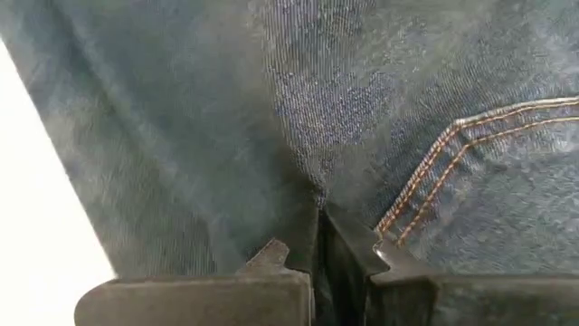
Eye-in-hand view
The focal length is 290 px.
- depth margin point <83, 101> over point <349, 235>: 1.3in
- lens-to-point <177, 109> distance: 4.3in
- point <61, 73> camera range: 4.3in
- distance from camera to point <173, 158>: 4.4in
